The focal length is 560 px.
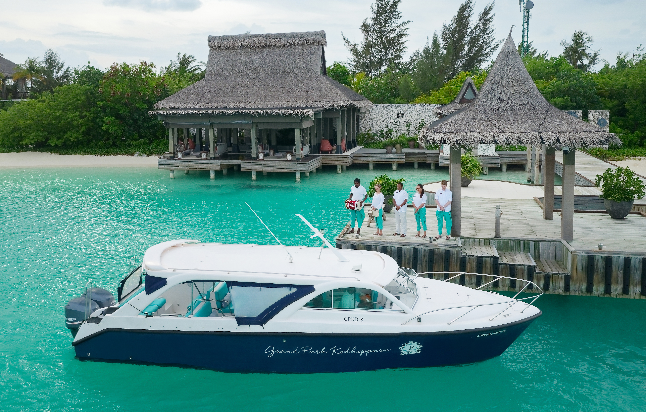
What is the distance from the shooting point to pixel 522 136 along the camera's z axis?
40.9 feet

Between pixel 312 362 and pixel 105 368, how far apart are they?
3.45 metres

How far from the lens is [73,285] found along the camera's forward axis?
43.7 ft

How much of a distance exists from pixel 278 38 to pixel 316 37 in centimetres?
236

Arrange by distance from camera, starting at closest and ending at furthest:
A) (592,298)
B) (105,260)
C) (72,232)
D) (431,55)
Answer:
(592,298) → (105,260) → (72,232) → (431,55)

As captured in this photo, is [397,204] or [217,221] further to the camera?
[217,221]

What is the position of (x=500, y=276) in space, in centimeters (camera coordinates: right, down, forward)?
(333, 132, 1056)

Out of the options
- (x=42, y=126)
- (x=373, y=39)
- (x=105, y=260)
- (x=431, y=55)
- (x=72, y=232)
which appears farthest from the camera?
(x=373, y=39)

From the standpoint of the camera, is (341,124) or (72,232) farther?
(341,124)

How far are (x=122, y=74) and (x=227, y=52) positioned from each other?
10.6 m

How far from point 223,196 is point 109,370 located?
1650 centimetres

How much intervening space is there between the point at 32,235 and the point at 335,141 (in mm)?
22147

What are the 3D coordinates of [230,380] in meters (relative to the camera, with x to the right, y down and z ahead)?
(-1.47, 2.77, 8.95)

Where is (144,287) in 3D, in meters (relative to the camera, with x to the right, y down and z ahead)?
(-2.87, 1.31, 9.06)

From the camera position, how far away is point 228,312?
29.1 feet

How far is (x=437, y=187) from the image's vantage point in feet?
67.1

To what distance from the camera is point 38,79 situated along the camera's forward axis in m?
52.1

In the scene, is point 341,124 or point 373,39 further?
point 373,39

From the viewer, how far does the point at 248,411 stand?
830cm

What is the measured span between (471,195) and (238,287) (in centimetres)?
1230

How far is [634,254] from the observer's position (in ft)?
38.4

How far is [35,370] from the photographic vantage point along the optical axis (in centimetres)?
929

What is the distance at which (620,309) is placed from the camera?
38.5ft
